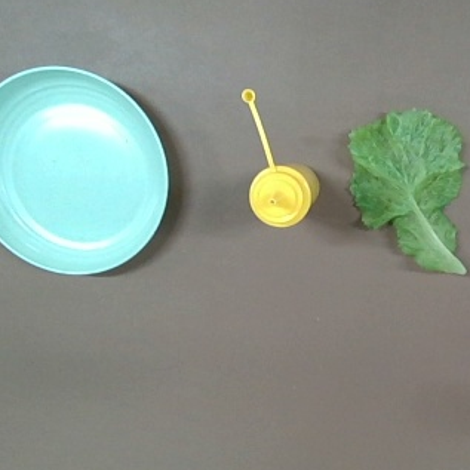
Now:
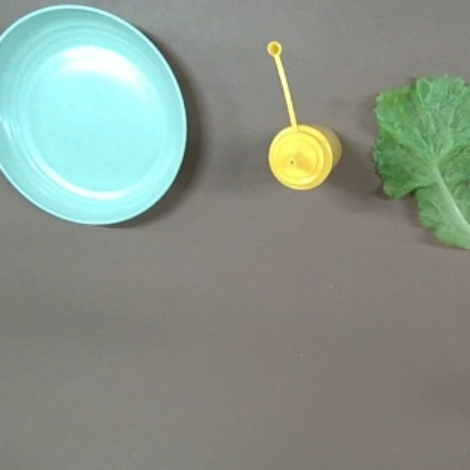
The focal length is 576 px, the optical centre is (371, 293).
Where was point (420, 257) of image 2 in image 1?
[402, 283]
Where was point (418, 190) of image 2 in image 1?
[396, 219]
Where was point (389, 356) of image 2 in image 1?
[380, 382]
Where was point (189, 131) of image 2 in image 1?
[170, 177]
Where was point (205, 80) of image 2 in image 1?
[183, 129]
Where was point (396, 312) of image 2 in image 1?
[384, 338]
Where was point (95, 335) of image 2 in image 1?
[88, 384]
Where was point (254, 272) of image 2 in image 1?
[242, 309]
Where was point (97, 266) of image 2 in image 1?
[86, 315]
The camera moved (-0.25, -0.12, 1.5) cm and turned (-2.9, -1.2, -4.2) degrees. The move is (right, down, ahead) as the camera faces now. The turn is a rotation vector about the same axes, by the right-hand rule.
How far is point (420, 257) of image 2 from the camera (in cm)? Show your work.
Same point in image 1: (402, 283)
Lens distortion: small
Corrected for the turn = (402, 283) rotated by (2.9, 1.2, 4.2) degrees = (416, 257)
Disparity in x = 416 - 420 = -4 px, too small to triangulate
Depth by eye ≈ 58.6 cm
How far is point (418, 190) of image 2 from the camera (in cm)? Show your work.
Same point in image 1: (396, 219)
Lens distortion: small
Corrected for the turn = (396, 219) rotated by (2.9, 1.2, 4.2) degrees = (415, 192)
Disparity in x = 415 - 418 = -3 px, too small to triangulate
Depth by eye ≈ 55.5 cm
